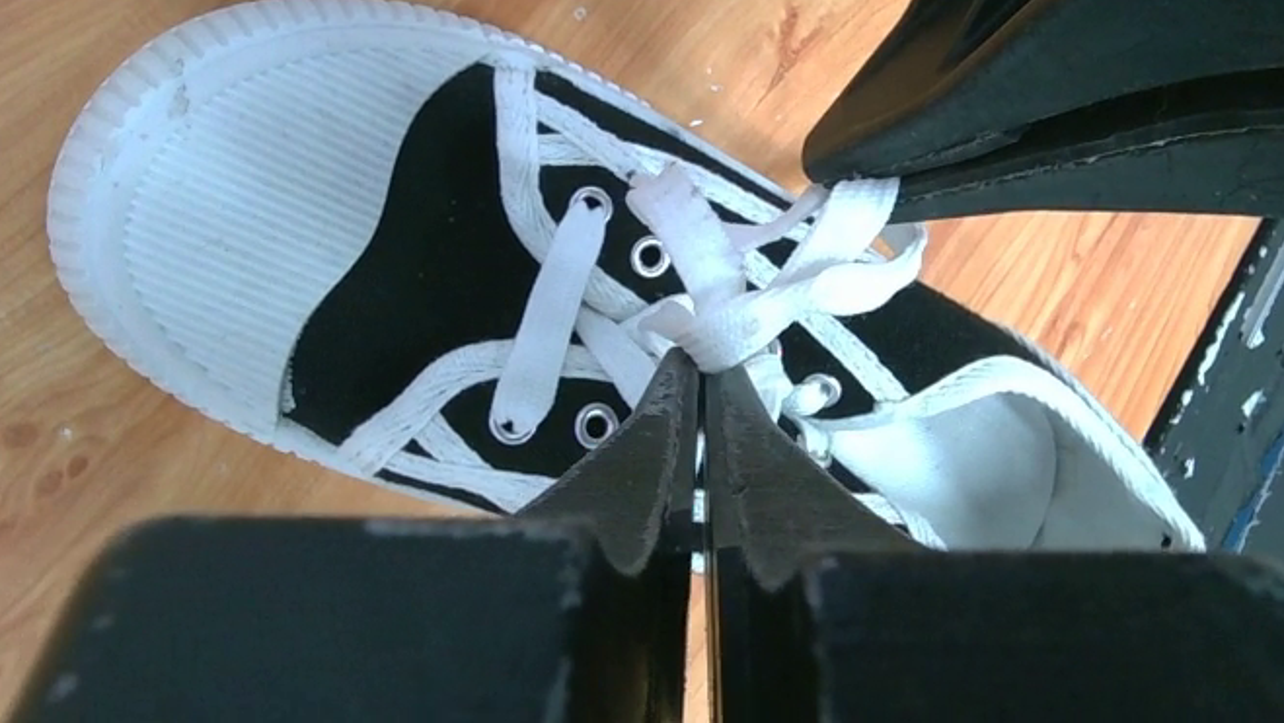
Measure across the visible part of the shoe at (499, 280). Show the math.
Real size ≈ 23.3 cm
Opposite edges: (75, 124), (1201, 539)
Apparent size = √((1201 - 75)² + (539 - 124)²) = 1200 px
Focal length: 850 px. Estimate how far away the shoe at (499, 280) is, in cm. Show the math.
Depth = focal length · real size / apparent size = 850 · 23.3 / 1200 = 16.5 cm
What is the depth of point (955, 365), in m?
0.178
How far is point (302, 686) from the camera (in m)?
0.031
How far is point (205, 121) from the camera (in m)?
0.138
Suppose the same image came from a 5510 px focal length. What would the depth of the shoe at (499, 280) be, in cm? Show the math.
Depth = focal length · real size / apparent size = 5510 · 23.3 / 1200 = 107.0 cm
